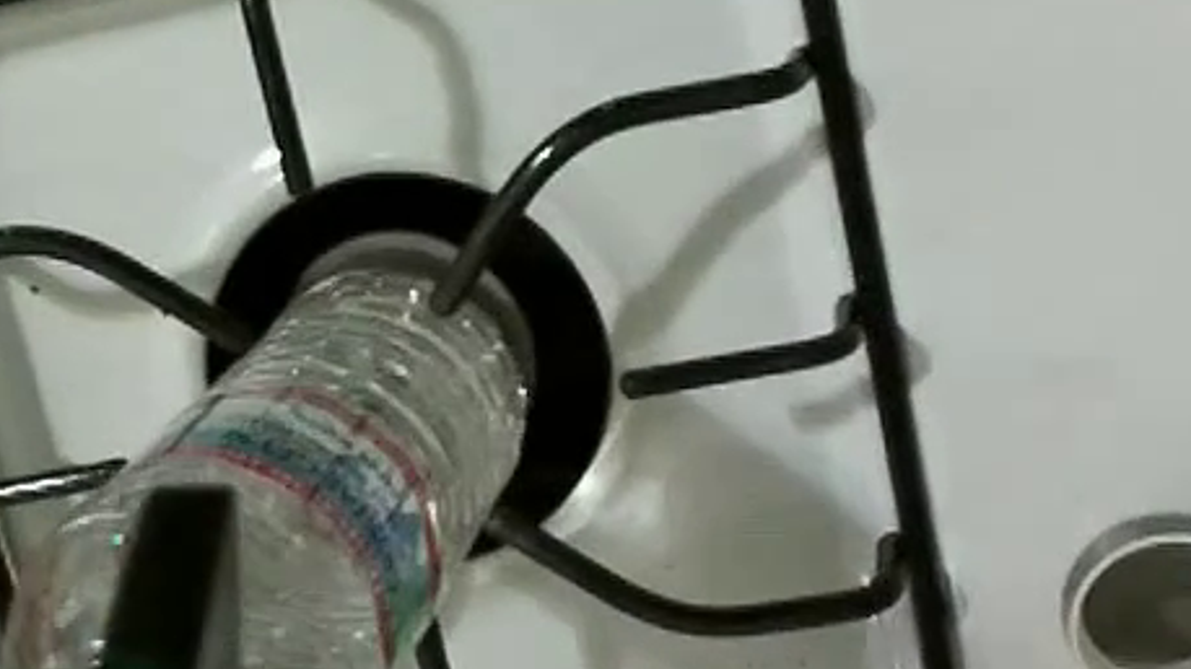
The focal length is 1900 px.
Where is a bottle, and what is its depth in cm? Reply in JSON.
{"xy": [351, 431], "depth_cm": 34.5}
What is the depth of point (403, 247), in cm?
45.4
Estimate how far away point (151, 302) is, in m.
0.44
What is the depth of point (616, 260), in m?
0.45
